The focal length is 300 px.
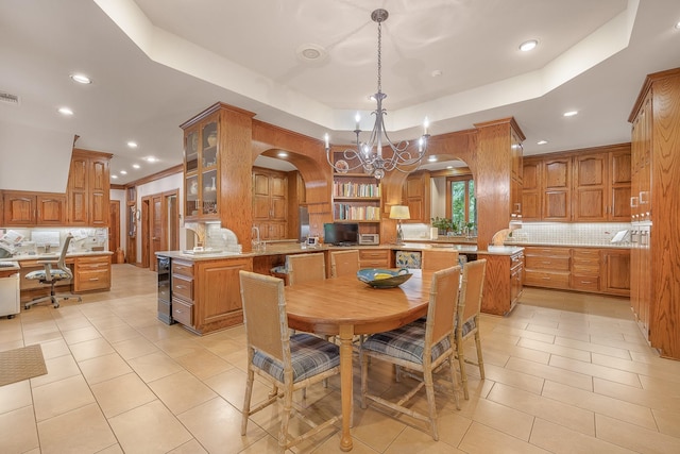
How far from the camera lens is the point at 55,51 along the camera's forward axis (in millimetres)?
2553

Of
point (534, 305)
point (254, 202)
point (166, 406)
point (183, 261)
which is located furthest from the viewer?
point (254, 202)

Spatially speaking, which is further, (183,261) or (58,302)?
(58,302)

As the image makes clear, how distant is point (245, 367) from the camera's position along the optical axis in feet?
8.78

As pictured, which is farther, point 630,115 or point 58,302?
point 58,302

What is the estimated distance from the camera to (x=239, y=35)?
9.02ft

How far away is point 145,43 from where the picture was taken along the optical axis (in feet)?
8.29

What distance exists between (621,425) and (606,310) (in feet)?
10.6

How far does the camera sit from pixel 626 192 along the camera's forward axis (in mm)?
5258

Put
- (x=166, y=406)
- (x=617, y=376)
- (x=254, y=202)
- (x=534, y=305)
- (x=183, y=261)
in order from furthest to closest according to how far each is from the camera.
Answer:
(x=254, y=202) → (x=534, y=305) → (x=183, y=261) → (x=617, y=376) → (x=166, y=406)

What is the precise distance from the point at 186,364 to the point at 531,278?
5904mm

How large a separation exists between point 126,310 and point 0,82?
9.95 ft

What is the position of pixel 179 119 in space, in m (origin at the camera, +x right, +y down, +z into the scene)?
(-2.17, -1.45, 4.09)

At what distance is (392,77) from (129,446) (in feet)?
12.7

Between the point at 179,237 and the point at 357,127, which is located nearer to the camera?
the point at 357,127

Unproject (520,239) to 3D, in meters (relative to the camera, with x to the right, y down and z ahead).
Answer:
(3.78, 0.27, 6.36)

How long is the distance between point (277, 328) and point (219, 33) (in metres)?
2.65

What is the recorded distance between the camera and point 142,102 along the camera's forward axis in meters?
3.52

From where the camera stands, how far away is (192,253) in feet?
12.0

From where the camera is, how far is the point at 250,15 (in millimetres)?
2482

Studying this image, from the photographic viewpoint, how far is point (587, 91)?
3.27 meters

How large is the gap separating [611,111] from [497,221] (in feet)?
6.23

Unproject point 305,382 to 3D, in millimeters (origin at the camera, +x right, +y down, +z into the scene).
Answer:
(-186, 834, 1629)
